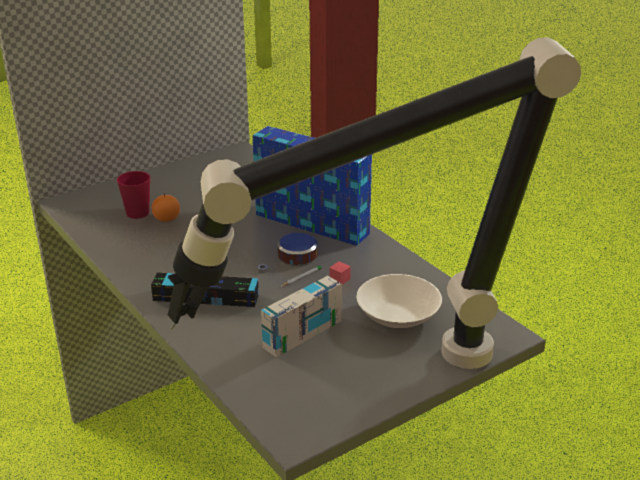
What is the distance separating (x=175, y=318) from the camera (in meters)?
1.53

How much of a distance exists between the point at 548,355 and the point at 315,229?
1087 mm

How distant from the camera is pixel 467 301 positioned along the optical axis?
1.59m

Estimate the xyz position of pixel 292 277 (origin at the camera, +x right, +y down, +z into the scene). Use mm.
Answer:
(-57, 77, 1921)

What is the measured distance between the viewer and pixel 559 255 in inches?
129.79

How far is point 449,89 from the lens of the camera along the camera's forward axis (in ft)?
4.61

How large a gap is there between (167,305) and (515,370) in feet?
4.24

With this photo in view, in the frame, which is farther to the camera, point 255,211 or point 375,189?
point 375,189

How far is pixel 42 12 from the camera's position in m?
2.03

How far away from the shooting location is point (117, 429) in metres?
2.54

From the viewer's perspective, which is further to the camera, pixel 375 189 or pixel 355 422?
pixel 375 189

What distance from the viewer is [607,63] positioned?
194.25 inches

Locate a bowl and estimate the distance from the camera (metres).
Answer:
(399, 300), 1.839 metres

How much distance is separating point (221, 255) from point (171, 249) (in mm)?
600

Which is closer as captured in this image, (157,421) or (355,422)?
(355,422)

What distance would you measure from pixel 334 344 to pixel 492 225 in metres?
0.39

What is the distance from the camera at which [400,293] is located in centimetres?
184.5

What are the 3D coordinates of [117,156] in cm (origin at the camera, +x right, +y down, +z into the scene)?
(-49.7, -20.5, 228.6)

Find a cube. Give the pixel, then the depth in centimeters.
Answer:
[340, 272], 188.0 centimeters
